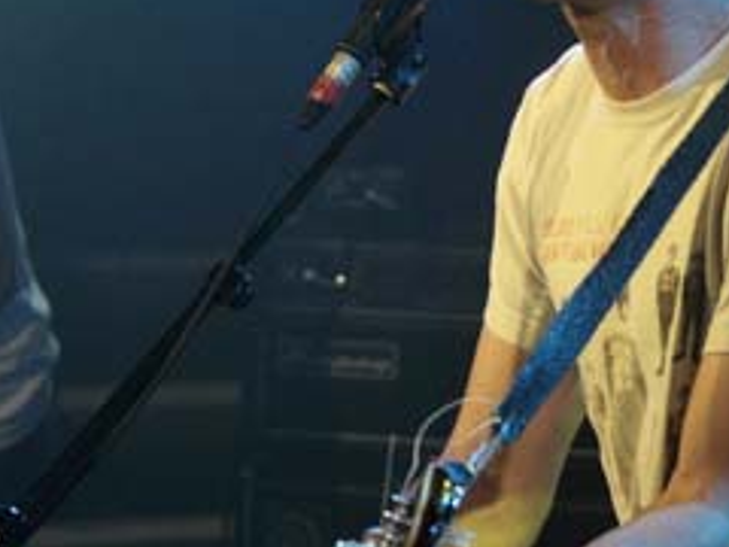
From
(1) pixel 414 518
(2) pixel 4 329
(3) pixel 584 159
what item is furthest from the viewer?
(2) pixel 4 329

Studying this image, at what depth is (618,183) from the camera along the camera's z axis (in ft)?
8.39

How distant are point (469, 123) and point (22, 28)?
0.98 meters

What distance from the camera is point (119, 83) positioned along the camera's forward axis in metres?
5.10

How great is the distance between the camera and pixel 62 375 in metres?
4.94

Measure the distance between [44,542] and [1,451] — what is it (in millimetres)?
342

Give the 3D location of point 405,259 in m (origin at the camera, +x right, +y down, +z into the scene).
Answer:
(0.08, -0.03, 4.50)

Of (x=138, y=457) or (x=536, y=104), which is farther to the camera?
(x=138, y=457)

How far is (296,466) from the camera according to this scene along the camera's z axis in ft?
14.8

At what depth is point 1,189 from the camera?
485 cm

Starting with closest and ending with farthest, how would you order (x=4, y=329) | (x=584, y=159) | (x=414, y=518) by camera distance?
(x=414, y=518)
(x=584, y=159)
(x=4, y=329)

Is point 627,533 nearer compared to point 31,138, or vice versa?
point 627,533

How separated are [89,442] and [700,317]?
776 mm

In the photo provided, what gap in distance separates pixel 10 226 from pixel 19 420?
411 millimetres

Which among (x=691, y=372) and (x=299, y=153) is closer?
(x=691, y=372)

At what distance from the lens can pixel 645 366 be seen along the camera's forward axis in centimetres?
249

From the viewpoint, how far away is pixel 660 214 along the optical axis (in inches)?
96.2

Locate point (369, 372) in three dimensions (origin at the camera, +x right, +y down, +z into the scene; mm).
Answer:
(8, 187, 4484)

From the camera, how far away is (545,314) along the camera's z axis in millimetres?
2742

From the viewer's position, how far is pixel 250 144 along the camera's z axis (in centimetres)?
515

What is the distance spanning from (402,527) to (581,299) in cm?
42

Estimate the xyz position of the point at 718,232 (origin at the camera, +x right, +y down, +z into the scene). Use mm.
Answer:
(356, -42, 2415)

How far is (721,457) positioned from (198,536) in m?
2.97
